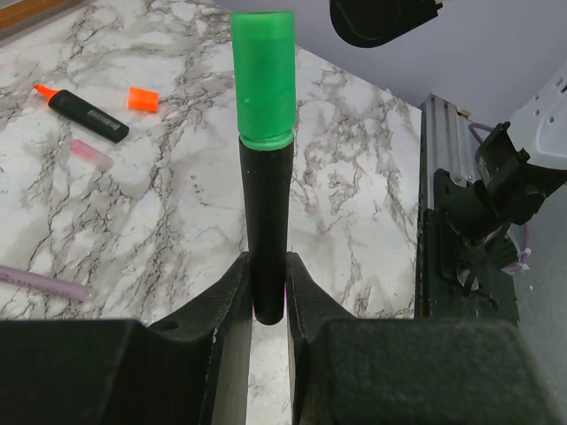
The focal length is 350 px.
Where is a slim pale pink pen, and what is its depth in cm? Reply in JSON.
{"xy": [27, 279], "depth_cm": 25.2}
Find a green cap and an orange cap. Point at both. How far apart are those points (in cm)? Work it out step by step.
Green cap: pixel (264, 34), depth ≈ 8.3 cm
Orange cap: pixel (143, 99), depth ≈ 38.9 cm
Gap across the image ≈ 18.0 cm
Depth gap = 38.9 - 8.3 = 30.6 cm
Straight-line distance = √(gap across the image² + depth gap²) = √(18.0² + 30.6²) = 35.5 cm
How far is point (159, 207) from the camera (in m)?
0.334
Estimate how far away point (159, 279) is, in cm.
29.6
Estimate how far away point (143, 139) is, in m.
0.374
